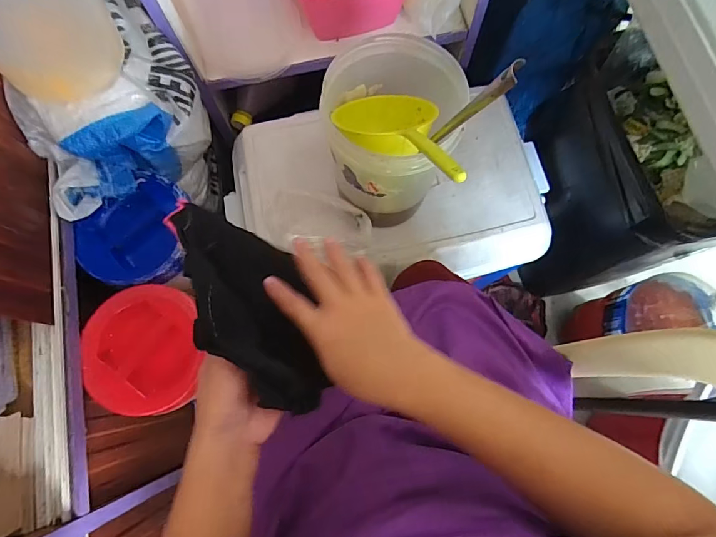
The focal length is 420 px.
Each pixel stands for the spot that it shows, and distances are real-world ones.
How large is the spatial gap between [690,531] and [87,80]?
2.296 feet

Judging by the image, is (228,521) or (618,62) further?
(618,62)

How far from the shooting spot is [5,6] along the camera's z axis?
43.2 cm

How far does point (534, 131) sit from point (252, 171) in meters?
0.53

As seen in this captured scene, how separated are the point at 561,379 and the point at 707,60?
30.6 centimetres

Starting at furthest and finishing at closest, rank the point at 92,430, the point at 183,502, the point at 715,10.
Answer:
the point at 92,430
the point at 715,10
the point at 183,502

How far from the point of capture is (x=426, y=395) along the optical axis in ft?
0.95

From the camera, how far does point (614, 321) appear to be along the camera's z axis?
2.452 feet

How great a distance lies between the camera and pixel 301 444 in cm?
42.2

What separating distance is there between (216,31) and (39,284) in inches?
16.87

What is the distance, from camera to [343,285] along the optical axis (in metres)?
0.34

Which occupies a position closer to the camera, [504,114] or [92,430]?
[92,430]

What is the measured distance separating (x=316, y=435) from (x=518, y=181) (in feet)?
1.62

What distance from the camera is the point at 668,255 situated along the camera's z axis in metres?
0.68

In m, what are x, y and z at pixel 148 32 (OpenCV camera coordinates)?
(-0.280, -0.315, 0.559)

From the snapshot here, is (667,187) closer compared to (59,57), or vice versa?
(59,57)

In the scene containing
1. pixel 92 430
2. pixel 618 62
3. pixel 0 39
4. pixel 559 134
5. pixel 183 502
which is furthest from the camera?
pixel 559 134

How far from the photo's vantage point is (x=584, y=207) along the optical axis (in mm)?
684

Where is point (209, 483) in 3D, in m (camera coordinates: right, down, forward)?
(-0.106, 0.153, 0.298)

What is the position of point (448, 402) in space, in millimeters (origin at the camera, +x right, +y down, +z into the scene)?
(62, 92, 286)

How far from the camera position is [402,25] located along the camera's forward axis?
0.69 meters

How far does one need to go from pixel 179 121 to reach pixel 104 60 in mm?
104

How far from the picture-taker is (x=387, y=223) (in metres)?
0.63
